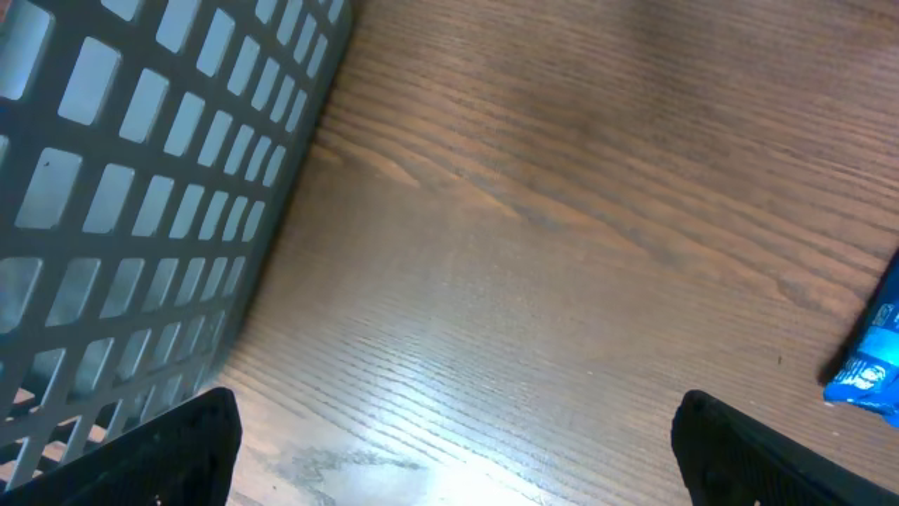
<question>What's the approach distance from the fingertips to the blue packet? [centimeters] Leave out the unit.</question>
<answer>13.5</answer>
